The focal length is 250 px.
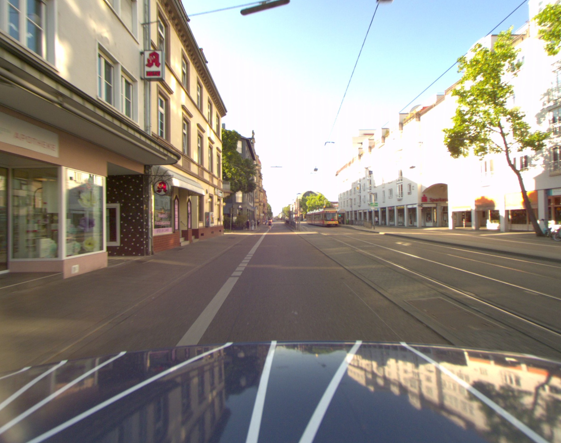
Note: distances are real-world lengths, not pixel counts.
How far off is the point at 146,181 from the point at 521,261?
14.5 m

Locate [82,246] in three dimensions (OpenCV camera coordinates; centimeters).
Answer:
(-557, 69, 689)

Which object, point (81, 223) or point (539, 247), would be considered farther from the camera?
point (539, 247)

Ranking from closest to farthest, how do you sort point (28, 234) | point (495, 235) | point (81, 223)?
point (28, 234) → point (81, 223) → point (495, 235)

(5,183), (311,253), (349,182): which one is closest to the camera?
(5,183)

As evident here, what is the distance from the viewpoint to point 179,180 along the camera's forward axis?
1103 cm

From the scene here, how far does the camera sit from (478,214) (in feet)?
97.9

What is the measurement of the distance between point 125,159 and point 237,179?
65.6 feet

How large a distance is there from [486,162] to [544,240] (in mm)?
10124

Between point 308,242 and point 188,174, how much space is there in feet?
28.9

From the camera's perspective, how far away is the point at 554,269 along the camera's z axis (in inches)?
329

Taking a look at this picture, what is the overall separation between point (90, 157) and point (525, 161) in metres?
32.2

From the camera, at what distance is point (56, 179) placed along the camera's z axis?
7.06 meters

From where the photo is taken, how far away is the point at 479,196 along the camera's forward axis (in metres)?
25.9

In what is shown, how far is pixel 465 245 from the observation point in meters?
14.8

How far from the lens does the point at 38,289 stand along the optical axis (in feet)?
17.1

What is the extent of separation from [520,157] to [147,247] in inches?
1128

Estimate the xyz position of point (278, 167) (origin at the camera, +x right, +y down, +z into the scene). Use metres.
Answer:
(-0.35, -7.20, 33.18)

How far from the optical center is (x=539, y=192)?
2009 centimetres

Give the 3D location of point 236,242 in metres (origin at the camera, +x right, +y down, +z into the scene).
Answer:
(-3.17, 1.45, 17.51)

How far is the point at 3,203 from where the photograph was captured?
5.74 meters

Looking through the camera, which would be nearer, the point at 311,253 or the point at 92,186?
the point at 92,186

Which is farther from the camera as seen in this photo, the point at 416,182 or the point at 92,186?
the point at 416,182
